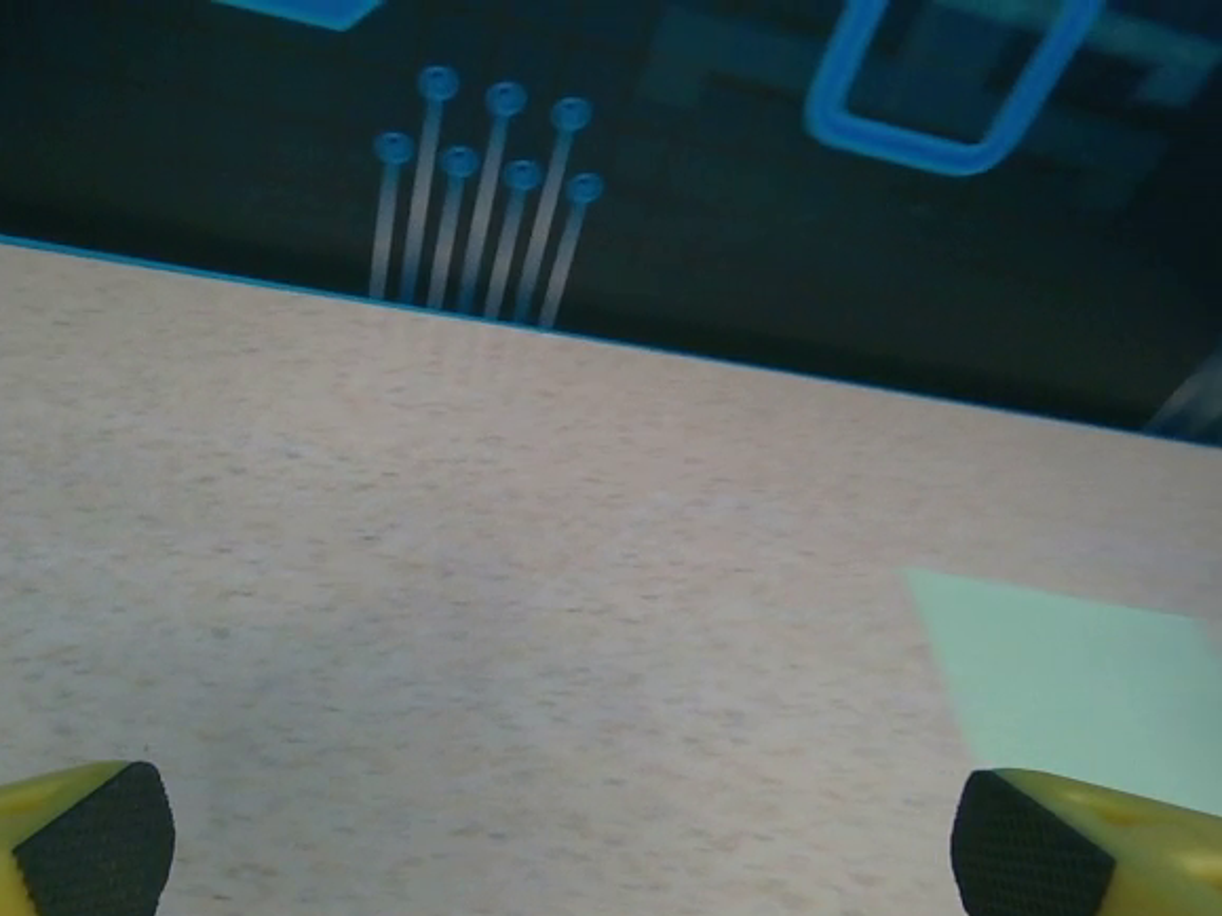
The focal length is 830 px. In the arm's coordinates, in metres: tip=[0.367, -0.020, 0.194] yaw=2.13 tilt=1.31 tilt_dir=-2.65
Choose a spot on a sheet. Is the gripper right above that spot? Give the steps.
Sheet: at (1098, 676)
Going straight down, the gripper lands: below the image
Error right in the image ≈ 0.336 m
Error up in the image ≈ 0.211 m
Image right, in the arm's axes = (cos(yaw), sin(yaw)) = (cos(2.13), sin(2.13)) = (-0.531, 0.848)
Image up, in the arm's axes = (-sin(yaw), cos(yaw)) = (-0.848, -0.531)
Move = error right × image right + error up × image up = 0.336 × (-0.531, 0.848) + 0.211 × (-0.848, -0.531) = (-0.357, 0.173) m
New position = tip + move = (0.367, -0.020) + (-0.357, 0.173) = (0.010, 0.153) m
Distance to move = √((-0.357)² + 0.173²) = 0.397 m
Lined up (within 0.02 m)? 0.397 ≥ 0.02, so no
